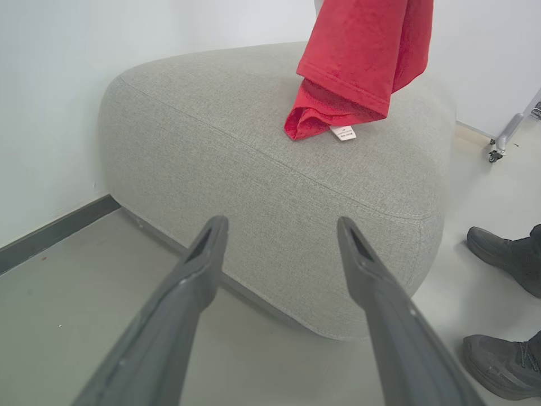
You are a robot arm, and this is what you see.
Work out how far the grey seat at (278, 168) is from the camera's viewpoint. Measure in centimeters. 33.7 cm.
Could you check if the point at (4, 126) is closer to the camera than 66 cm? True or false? True.
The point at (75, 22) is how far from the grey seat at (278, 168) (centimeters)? 37.9 cm.
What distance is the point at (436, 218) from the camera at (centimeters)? 33.5 cm.
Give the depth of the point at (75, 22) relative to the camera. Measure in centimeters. 40.6 cm.
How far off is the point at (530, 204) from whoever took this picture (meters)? 1.095 m.
